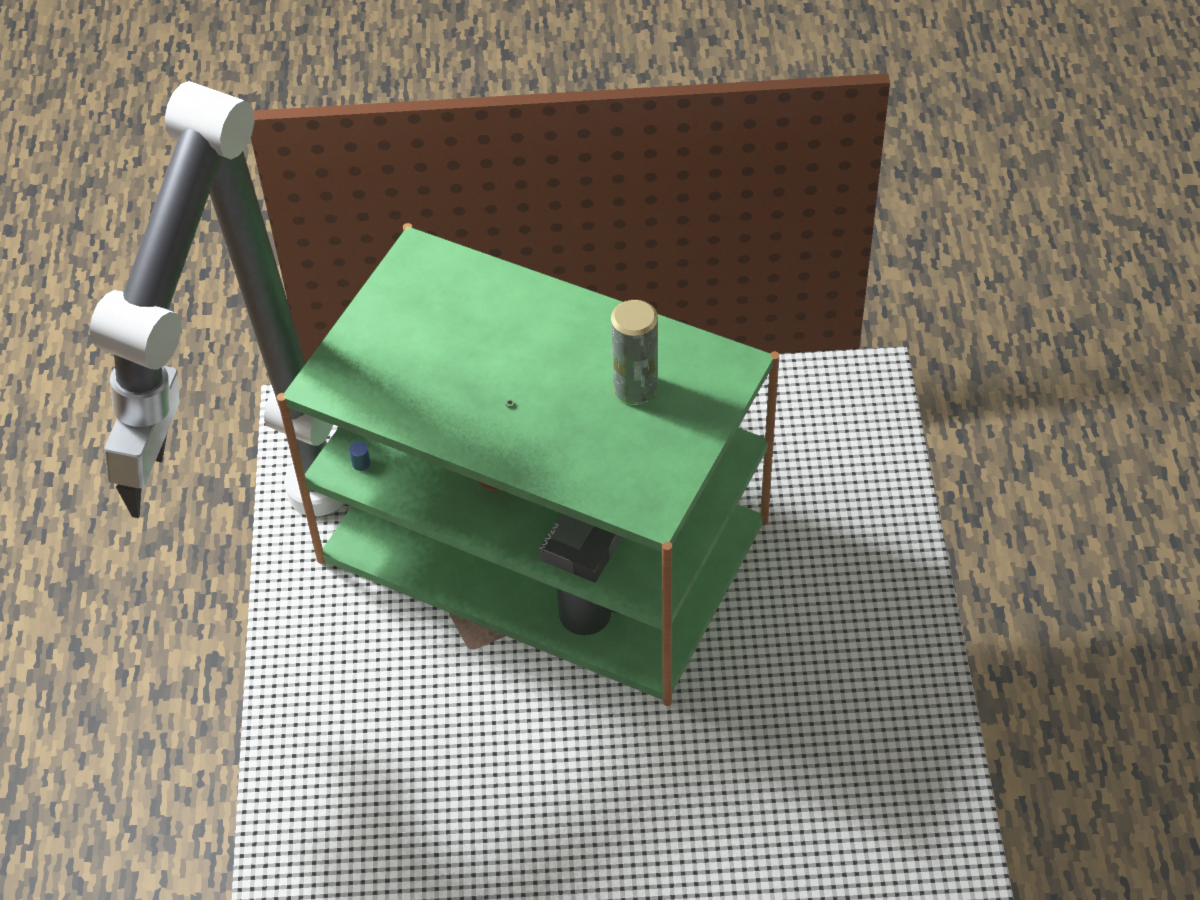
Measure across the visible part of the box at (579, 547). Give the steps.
Real size: about 8.0 cm
Edges: (548, 535), (608, 559)
Size in pixels = sqrt((608 - 548)^2 + (559 - 535)^2) = 65 px
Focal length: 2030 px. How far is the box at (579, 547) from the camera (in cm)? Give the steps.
Distance from the camera = focal length * real size / size in pixels = 2030 * 8.0 / 65 = 249.8 cm
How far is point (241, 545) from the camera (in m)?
3.532
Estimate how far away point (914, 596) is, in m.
2.636
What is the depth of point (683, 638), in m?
2.586
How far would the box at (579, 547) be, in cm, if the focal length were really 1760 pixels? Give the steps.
Distance from the camera = focal length * real size / size in pixels = 1760 * 8.0 / 65 = 216.6 cm
